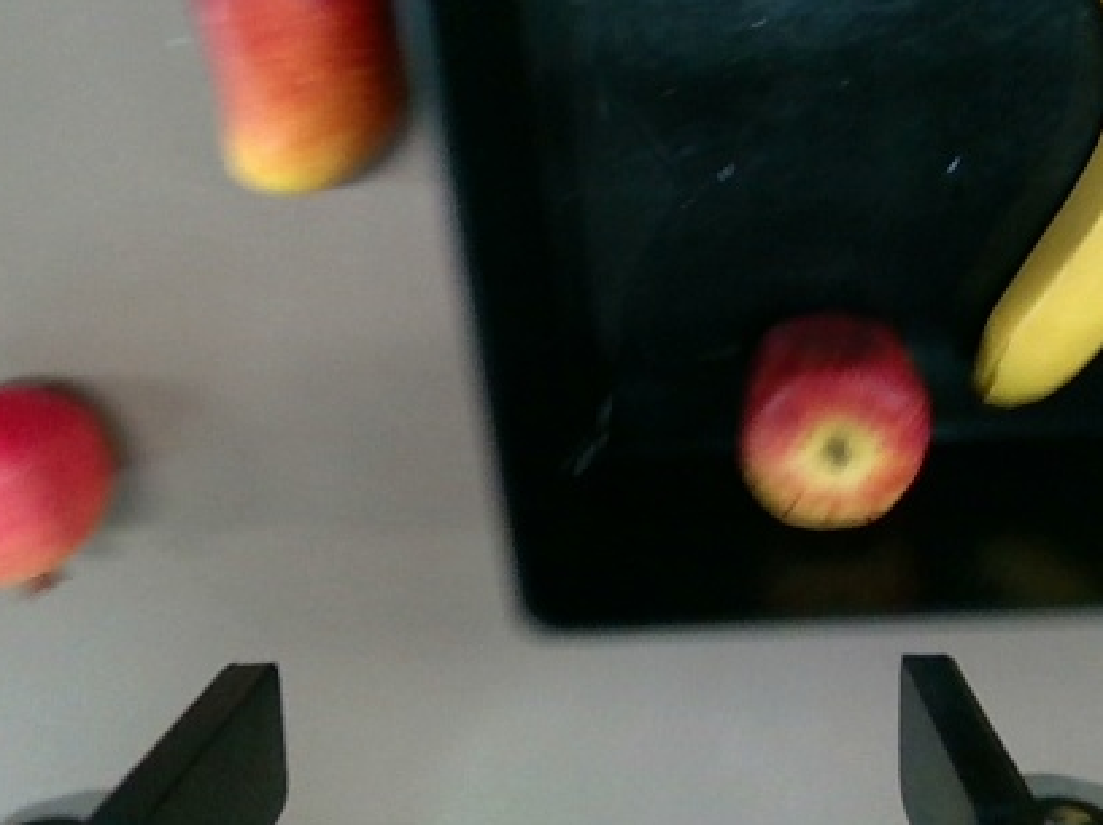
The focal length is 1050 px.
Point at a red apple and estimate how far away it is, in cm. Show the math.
Position in the image: (837, 403)
Edges: (834, 314), (834, 527)
Span in the image = 527 - 314 = 213 px
Physical span ~ 7.5 cm
Depth = focal length * physical span / span in the image = 1050 * 7.5 / 213 = 37.0 cm
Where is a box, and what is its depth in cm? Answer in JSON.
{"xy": [753, 79], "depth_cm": 37.0}
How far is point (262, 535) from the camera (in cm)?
45.5
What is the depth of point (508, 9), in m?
0.352
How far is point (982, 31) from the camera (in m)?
0.361
